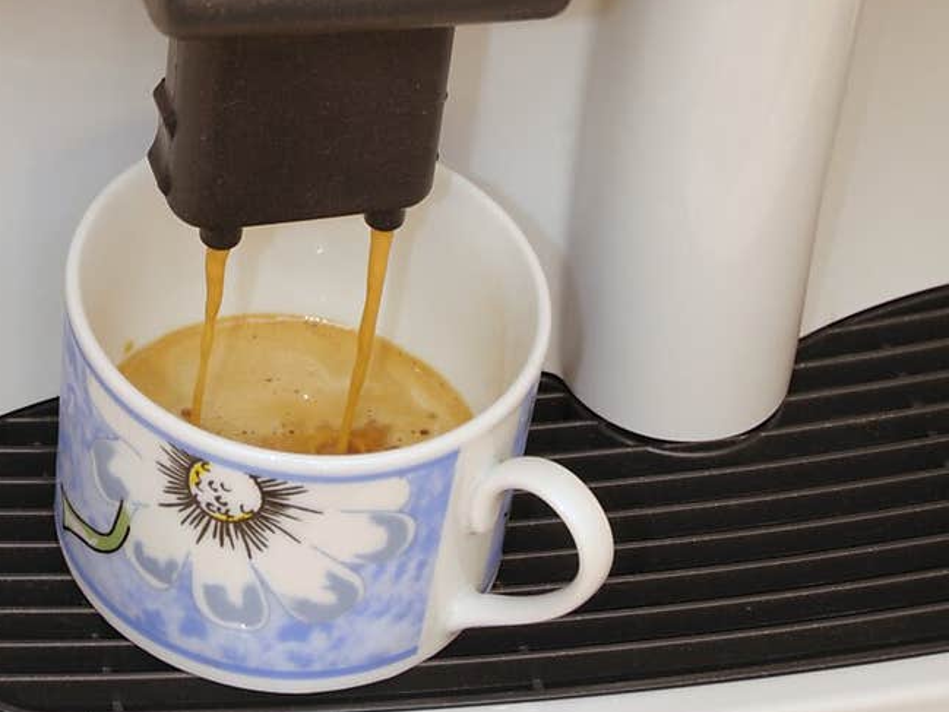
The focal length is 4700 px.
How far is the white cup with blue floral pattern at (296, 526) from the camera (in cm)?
109.6
